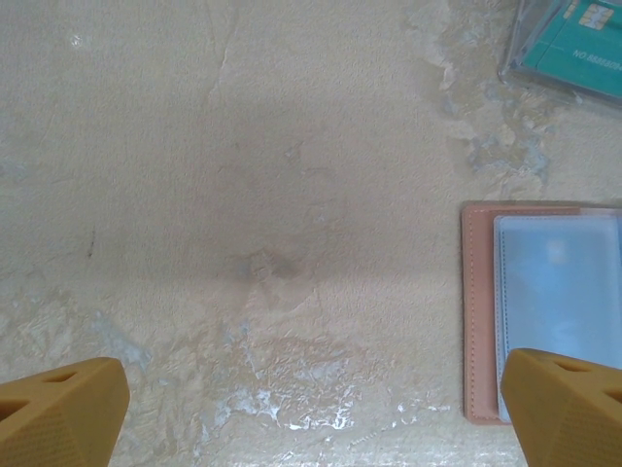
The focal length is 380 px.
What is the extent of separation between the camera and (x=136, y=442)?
17.3 cm

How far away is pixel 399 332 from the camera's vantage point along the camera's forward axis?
18.3 centimetres

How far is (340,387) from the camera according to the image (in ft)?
0.59

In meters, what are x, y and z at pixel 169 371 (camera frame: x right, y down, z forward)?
(-0.064, 0.066, 0.177)

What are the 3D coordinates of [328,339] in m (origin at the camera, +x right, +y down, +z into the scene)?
(0.010, 0.052, 0.181)

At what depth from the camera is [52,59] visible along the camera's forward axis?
0.614 feet

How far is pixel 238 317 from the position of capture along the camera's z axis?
7.10 inches

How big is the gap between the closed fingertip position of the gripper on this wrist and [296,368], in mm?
91

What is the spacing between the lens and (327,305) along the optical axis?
0.599 ft

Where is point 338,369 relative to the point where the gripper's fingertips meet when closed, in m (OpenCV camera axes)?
(0.014, 0.031, 0.086)

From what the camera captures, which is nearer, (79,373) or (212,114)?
(79,373)

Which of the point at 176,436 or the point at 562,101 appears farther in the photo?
the point at 562,101

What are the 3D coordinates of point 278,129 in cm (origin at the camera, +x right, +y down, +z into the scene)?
(-1.4, -5.0, 18.9)

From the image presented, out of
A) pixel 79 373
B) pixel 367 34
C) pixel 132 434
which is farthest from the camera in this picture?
pixel 367 34

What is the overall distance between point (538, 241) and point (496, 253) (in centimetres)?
2.0

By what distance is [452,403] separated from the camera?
181mm

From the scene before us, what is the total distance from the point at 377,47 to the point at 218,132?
0.307 feet

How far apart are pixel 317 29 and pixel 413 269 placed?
0.13 meters

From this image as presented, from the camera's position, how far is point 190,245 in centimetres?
18.2

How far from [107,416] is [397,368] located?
0.434 ft

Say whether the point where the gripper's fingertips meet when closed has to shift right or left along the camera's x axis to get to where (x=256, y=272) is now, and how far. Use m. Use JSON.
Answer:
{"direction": "left", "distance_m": 0.025}

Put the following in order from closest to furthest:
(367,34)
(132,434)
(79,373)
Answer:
(79,373), (132,434), (367,34)

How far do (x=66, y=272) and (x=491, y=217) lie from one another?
0.678 ft

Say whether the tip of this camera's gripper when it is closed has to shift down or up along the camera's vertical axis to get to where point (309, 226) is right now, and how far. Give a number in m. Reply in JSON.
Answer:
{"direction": "up", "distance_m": 0.037}

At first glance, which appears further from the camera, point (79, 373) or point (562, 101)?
point (562, 101)

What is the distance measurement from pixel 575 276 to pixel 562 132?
7.5 centimetres

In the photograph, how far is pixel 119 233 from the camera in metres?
0.18
